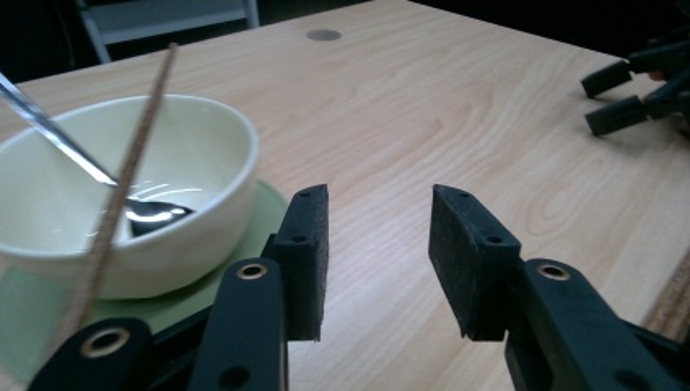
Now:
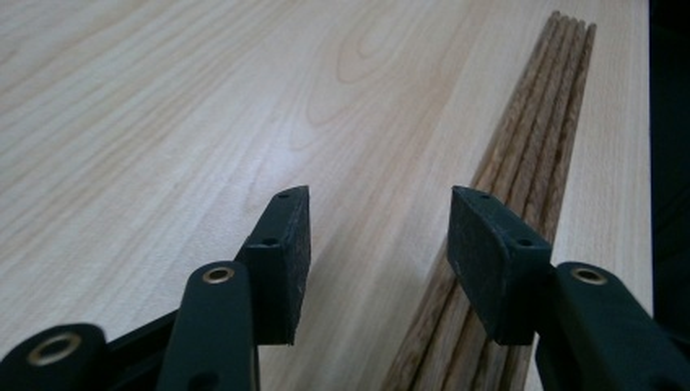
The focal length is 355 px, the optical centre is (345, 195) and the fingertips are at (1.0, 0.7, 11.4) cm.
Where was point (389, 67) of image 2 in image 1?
[566, 230]
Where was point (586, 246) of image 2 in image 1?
out of view
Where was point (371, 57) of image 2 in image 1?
[552, 220]
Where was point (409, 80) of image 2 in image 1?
[582, 242]
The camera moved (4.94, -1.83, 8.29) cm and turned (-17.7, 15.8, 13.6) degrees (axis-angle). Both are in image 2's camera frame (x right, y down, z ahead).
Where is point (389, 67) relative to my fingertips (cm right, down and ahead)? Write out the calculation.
Match in image 1: (566, 230)
Lens distortion: small
With the camera's turn undone = (566, 230) rotated by (17.7, -15.8, -13.6) degrees = (442, 84)
Disparity in x = 442 − 389 = 53 px
Pixels from centre = 442 − 345 = 97 px
Depth = (focal length × move right − pixels from centre × move ahead) / disparity = (355 × 4.94 − 97 × 8.29) / 53 = (1753.7 − 804.13) / 53 = 949.57 / 53 = 17.9 cm
Right of the camera = (x − centre x) × depth / focal length = (389 − 345) × 17.9 / 355 = 2.2 cm
Down from the camera = (y − centre y) × depth / focal length = (67 − 195) × 17.9 / 355 = -6.5 cm
From the fingertips = (right, down, depth) − fingertips = (2.2, -6.5, 17.9) − (1.0, 0.7, 11.4) = (1.2, -7.2, 6.5) cm
If I closed now, would that point be between the fingertips? no
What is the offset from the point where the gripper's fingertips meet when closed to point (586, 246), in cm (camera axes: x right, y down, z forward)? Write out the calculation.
Match in image 1: out of view, so can't triangulate
Estimated depth ≈ 13.0 cm
Right of the camera = (x − centre x) × depth / focal length = (586 − 345) × 13.0 / 355 = 8.8 cm
Down from the camera = (y − centre y) × depth / focal length = (246 − 195) × 13.0 / 355 = 1.9 cm
From the fingertips = (right, down, depth) − fingertips = (8.8, 1.9, 13.0) − (1.0, 0.7, 11.4) = (7.8, 1.2, 1.6) cm
If I closed now, would that point be between the fingertips? no
